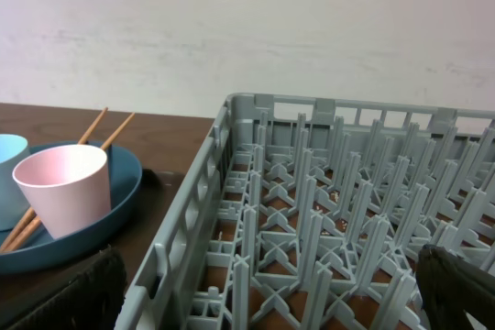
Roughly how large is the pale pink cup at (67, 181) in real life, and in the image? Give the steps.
True size ~ 8.8 cm
Edge pixels: (51, 148), (89, 224)
Size in pixels = sqrt((89 - 51)**2 + (224 - 148)**2) = 85 px
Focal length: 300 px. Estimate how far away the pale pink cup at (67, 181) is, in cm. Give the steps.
Depth = focal length * true size / size in pixels = 300 * 8.8 / 85 = 31.1 cm
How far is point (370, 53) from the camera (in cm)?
54.0
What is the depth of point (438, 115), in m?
0.456
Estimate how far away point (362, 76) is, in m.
0.560
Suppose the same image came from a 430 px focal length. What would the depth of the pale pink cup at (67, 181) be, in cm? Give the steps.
Depth = focal length * true size / size in pixels = 430 * 8.8 / 85 = 44.5 cm
